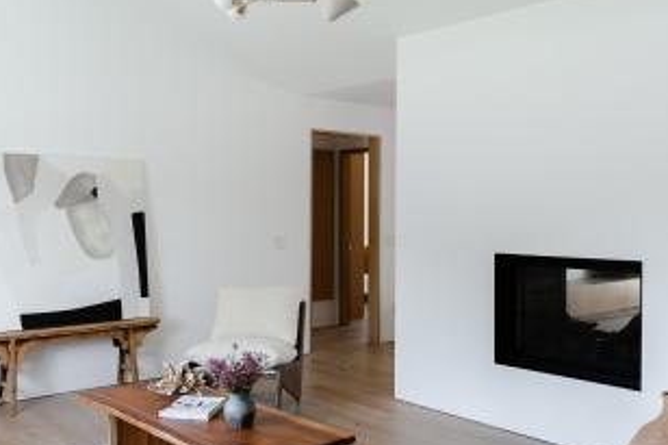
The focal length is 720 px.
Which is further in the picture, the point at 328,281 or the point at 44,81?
the point at 328,281

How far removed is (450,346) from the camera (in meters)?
4.74

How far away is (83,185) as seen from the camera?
208 inches

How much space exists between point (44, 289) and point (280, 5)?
2612mm

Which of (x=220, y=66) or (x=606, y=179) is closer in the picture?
(x=606, y=179)

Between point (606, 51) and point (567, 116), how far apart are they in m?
0.40

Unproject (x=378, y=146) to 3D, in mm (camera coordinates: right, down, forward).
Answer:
(440, -764, 7233)

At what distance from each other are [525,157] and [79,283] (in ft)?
10.6

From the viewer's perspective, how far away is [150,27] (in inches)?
223

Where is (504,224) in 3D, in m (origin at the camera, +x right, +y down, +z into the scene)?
(1.03, 0.01, 4.42)

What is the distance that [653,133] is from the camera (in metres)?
3.71

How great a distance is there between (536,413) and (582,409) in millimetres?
296

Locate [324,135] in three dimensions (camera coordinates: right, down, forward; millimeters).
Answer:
(-108, -907, 7501)

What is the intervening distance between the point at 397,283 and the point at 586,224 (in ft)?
4.96

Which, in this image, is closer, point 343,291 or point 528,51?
point 528,51

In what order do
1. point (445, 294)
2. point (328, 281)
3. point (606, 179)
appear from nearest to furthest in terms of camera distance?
point (606, 179)
point (445, 294)
point (328, 281)

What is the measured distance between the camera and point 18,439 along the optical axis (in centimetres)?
416

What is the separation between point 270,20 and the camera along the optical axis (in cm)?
530

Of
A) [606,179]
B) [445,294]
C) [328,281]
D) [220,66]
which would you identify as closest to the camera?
[606,179]

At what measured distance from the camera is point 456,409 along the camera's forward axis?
4.68 metres

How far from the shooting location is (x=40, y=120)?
5114mm

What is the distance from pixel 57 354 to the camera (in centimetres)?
523

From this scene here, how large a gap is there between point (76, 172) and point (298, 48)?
1.93m
